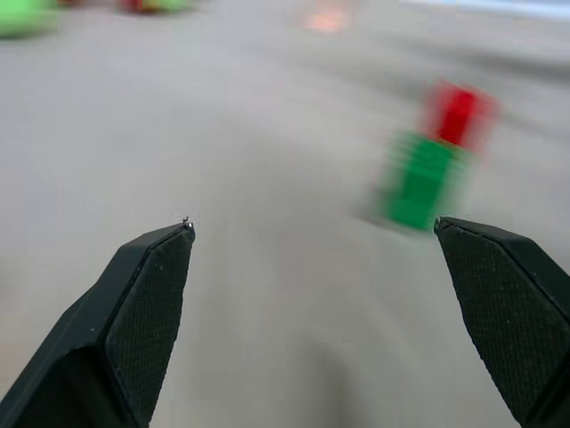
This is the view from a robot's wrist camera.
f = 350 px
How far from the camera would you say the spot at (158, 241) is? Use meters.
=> around 0.081 m
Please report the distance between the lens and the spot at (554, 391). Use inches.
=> around 2.4 in
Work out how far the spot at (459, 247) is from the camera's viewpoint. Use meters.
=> around 0.091 m
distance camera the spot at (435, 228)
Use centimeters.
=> around 10.8 cm
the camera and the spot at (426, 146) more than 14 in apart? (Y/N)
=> N
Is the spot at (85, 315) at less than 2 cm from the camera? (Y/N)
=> N
